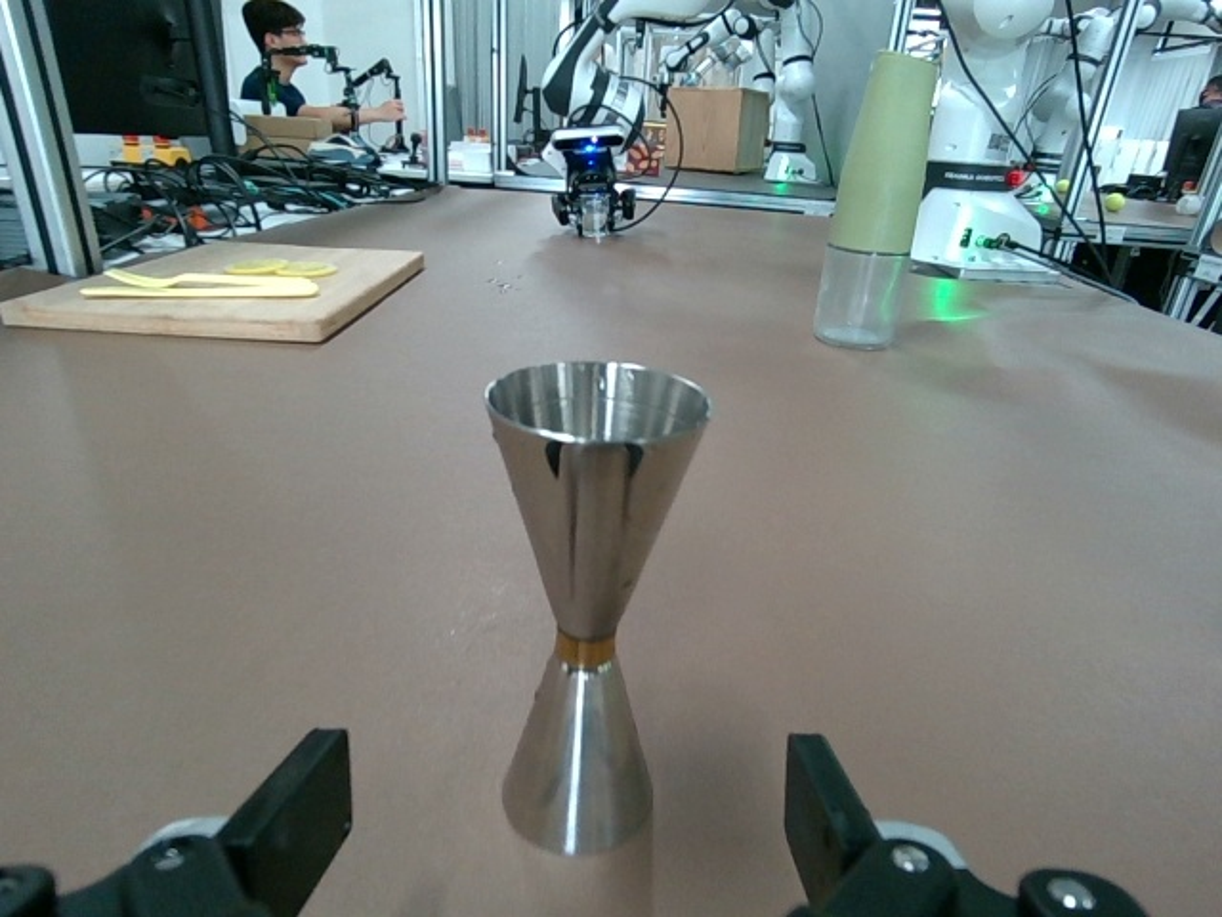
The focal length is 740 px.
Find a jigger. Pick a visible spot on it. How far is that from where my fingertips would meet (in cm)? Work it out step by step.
Where the fingertips would meet: at (571, 746), depth ≈ 16.4 cm
Jigger: at (587, 604), depth ≈ 16.6 cm
Forward = object depth − fingertip depth = 16.6 − 16.4 = 0.2 cm
Right of the fingertips ≈ 0.4 cm
Down from the fingertips ≈ -3.1 cm
Straight-line distance = √(forward² + right² + down²) = √(0.2² + 0.4² + (-3.1)²) = 3.1 cm
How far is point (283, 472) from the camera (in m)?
0.370
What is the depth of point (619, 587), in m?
0.164
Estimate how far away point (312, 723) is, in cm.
22.1
